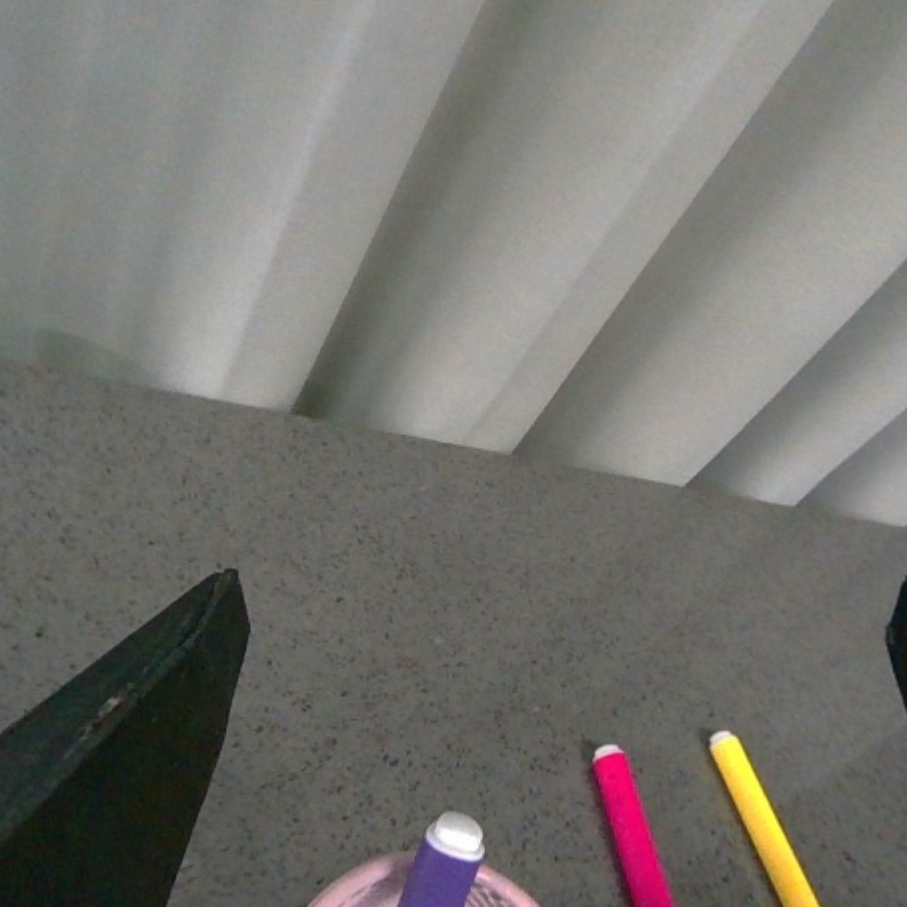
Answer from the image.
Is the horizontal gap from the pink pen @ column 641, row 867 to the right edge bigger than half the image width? No
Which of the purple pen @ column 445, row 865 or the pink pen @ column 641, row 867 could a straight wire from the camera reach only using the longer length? The pink pen
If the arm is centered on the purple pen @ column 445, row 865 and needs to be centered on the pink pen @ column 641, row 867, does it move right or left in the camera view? Right
